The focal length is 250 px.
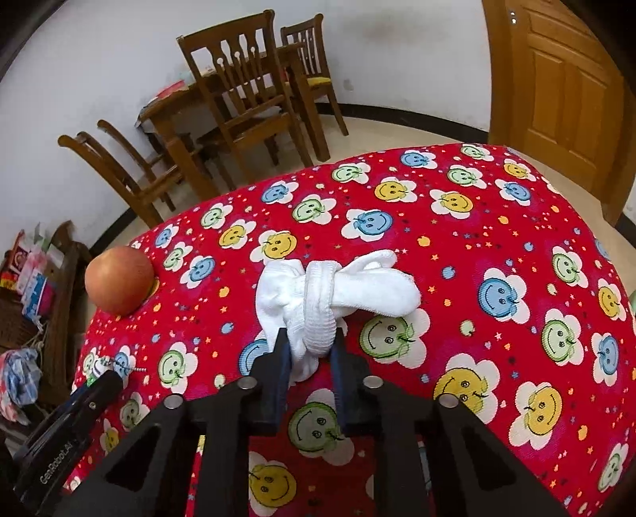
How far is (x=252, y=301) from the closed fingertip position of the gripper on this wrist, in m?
0.054

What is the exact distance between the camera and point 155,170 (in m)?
1.353

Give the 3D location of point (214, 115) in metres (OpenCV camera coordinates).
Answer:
(-0.380, -0.607, 0.760)

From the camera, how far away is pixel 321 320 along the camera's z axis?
101mm

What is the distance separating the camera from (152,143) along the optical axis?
1537 mm

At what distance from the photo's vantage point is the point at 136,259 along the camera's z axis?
0.626 ft

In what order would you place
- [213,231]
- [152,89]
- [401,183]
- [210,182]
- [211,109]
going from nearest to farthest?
[401,183] < [213,231] < [211,109] < [210,182] < [152,89]

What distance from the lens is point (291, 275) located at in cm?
12.7

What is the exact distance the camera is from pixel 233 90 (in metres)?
0.738

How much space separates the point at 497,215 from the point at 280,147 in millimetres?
1787

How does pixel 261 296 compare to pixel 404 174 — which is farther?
pixel 404 174

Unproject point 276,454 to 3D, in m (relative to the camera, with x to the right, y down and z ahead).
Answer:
(-0.018, 0.091, 0.098)

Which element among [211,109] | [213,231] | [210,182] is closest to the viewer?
[213,231]

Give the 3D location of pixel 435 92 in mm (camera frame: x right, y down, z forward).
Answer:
(755, -1112, 1072)

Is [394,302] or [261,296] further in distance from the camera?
[261,296]

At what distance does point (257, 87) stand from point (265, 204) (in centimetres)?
92.5

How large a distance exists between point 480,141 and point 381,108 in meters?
0.770

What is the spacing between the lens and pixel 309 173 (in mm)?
237

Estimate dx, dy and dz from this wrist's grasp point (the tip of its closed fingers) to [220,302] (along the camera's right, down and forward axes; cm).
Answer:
(-6.8, -1.5, 3.8)

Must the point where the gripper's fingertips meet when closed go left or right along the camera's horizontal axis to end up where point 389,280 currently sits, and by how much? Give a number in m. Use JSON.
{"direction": "right", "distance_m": 0.033}

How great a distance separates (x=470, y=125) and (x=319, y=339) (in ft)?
5.369

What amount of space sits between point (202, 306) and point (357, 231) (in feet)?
0.416

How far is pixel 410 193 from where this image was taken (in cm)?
18.3

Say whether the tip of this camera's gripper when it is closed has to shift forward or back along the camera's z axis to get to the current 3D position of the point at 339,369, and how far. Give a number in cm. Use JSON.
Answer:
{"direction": "back", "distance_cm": 4.2}

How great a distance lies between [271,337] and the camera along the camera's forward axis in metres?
0.128

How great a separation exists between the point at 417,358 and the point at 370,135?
5.556ft

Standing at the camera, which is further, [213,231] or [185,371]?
[213,231]
